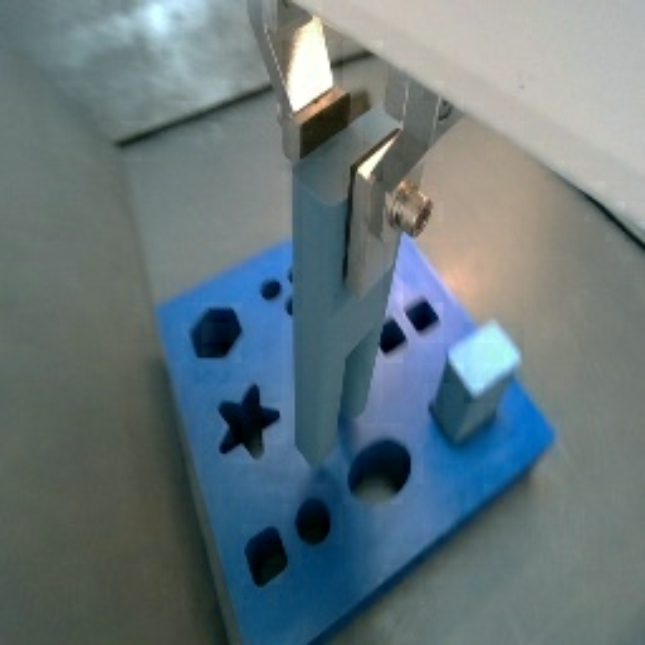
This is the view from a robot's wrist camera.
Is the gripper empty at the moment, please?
No, the gripper is holding a long grey piece.
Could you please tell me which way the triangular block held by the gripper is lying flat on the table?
It's held upright, not lying flat.
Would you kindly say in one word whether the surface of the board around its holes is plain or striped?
Plain
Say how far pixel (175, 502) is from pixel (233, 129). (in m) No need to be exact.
0.40
